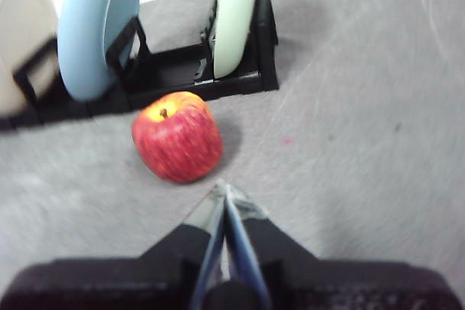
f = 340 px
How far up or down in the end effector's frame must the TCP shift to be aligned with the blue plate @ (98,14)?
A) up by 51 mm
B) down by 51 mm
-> A
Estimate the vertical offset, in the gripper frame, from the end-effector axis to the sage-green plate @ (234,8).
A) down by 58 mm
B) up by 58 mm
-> B
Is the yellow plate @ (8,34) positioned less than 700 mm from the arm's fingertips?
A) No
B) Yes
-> B
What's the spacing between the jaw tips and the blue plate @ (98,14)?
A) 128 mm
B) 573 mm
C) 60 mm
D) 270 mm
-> D
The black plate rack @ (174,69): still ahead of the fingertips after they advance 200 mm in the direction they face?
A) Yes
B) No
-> A
